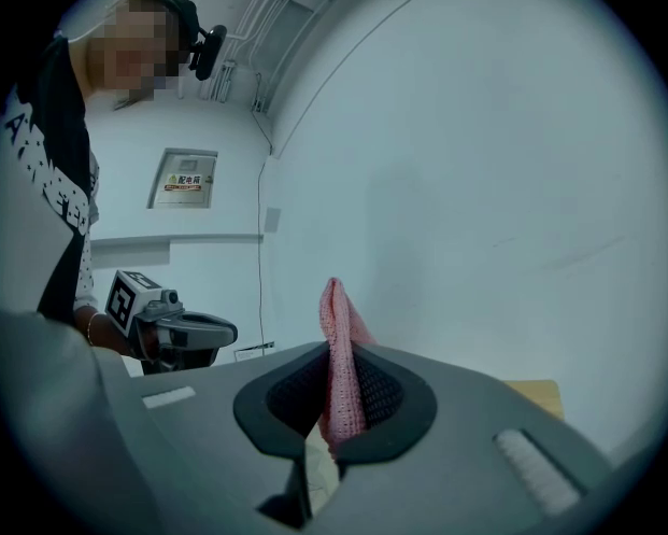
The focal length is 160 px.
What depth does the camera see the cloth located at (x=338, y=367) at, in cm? 8.3 centimeters
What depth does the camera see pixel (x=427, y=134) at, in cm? 31.1 centimeters
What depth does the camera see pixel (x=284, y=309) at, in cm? 111.7 centimeters
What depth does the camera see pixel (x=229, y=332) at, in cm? 18.1 centimeters
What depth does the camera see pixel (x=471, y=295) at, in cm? 28.2 centimeters
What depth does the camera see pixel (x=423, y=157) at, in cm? 33.6 centimeters
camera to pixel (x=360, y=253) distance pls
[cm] 54.2 centimeters
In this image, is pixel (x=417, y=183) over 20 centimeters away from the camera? yes
